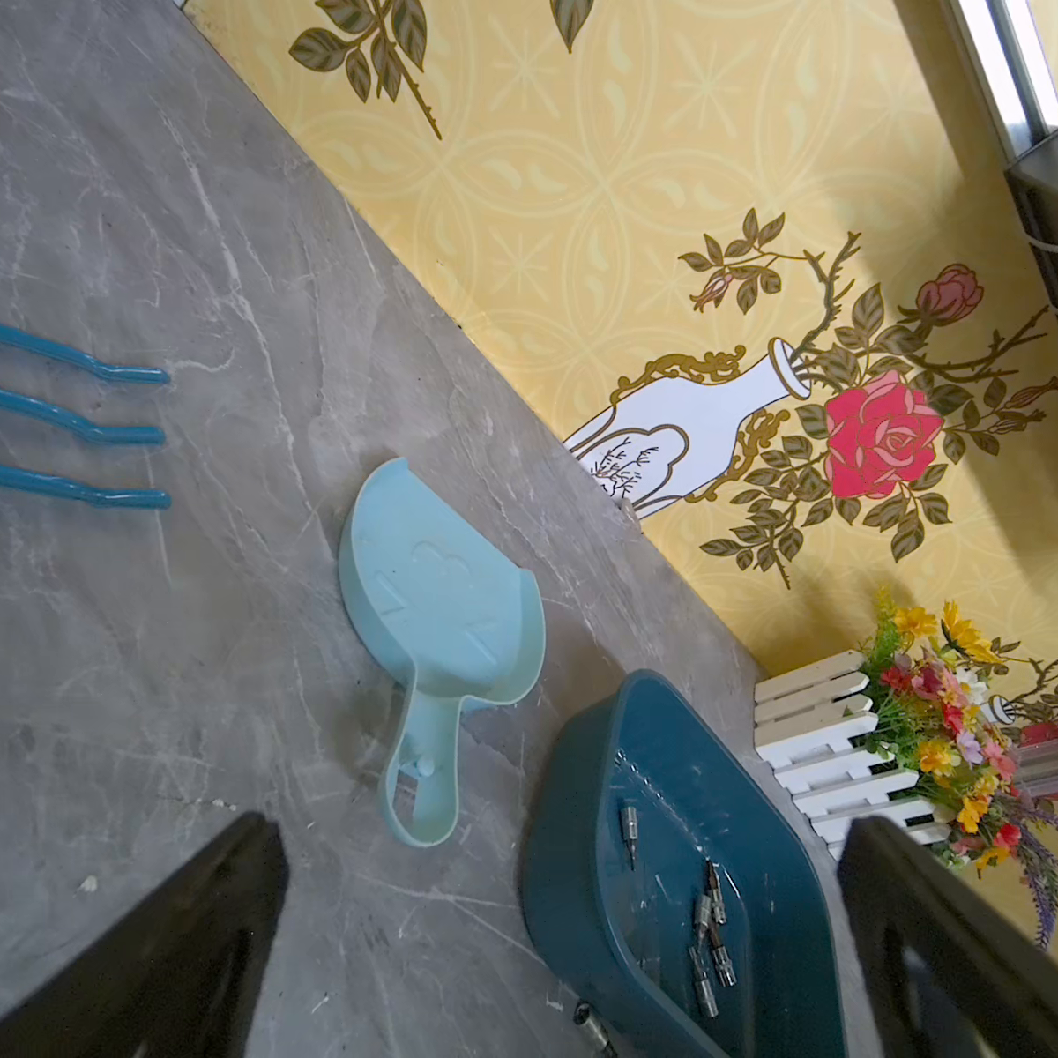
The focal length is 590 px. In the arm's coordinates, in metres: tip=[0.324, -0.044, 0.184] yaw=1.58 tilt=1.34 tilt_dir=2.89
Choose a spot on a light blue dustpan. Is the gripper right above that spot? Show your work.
Light blue dustpan: pixel (446, 607)
Where the gripper would land: (125, 970)
Offset right in the image ≈ 0.099 m
Offset up in the image ≈ 0.177 m
Image right, in the arm's axes = (cos(yaw), sin(yaw)) = (cos(1.58), sin(1.58)) = (-0.009, 1.000)
Image up, in the arm's axes = (-sin(yaw), cos(yaw)) = (-1.000, -0.009)
Move = offset right · image right + offset up · image up = 0.099 · (-0.009, 1.000) + 0.177 · (-1.000, -0.009) = (-0.178, 0.097) m
Target = tip + move = (0.324, -0.044) + (-0.178, 0.097) = (0.146, 0.053) m
Length of the move = √((-0.178)² + 0.097²) = 0.203 m
Lined up (within 0.02 m)? 0.203 ≥ 0.02, so no
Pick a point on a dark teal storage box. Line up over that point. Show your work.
Dark teal storage box: pixel (640, 755)
Where the gripper would land: (125, 970)
Offset right in the image ≈ 0.270 m
Offset up in the image ≈ 0.141 m
Image right, in the arm's axes = (cos(yaw), sin(yaw)) = (cos(1.58), sin(1.58)) = (-0.009, 1.000)
Image up, in the arm's axes = (-sin(yaw), cos(yaw)) = (-1.000, -0.009)
Move = offset right · image right + offset up · image up = 0.270 · (-0.009, 1.000) + 0.141 · (-1.000, -0.009) = (-0.143, 0.269) m
Target = tip + move = (0.324, -0.044) + (-0.143, 0.269) = (0.181, 0.225) m
Length of the move = √((-0.143)² + 0.269²) = 0.305 m
Already lined up (within 0.02 m)? 0.305 ≥ 0.02, so no
